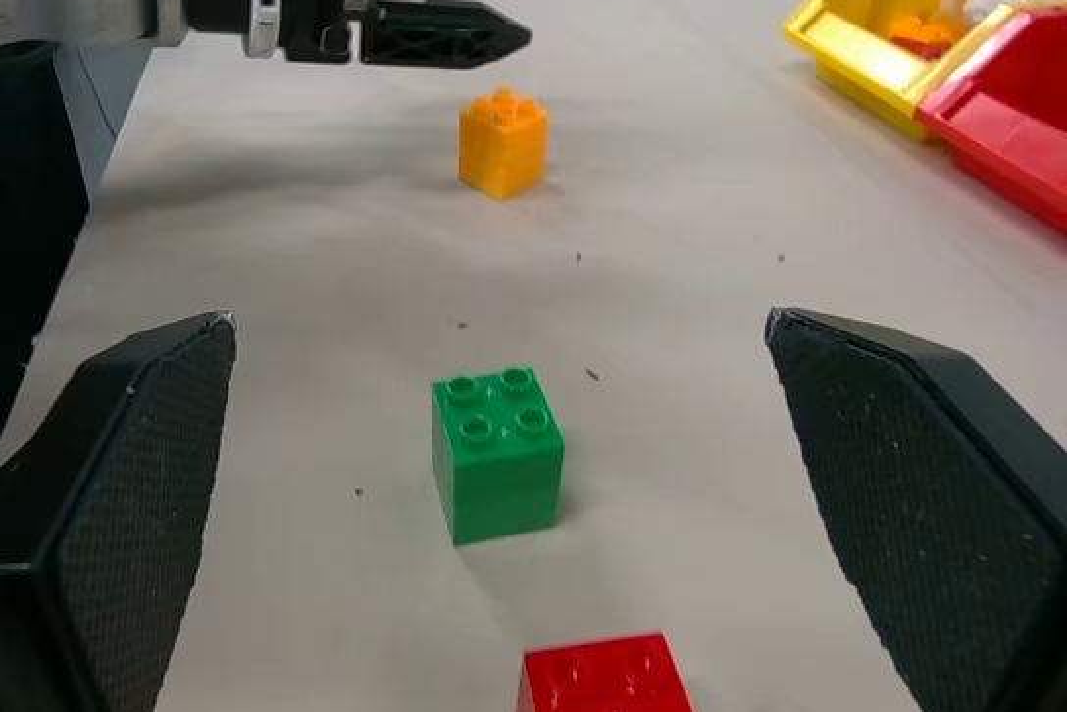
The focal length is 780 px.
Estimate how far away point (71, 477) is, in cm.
6.1
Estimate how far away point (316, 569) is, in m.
0.211
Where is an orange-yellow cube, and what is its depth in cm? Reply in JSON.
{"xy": [501, 144], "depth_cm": 34.9}
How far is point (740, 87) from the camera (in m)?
0.469
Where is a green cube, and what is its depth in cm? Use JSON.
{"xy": [495, 452], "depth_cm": 20.2}
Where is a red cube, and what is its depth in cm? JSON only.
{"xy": [607, 685], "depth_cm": 15.4}
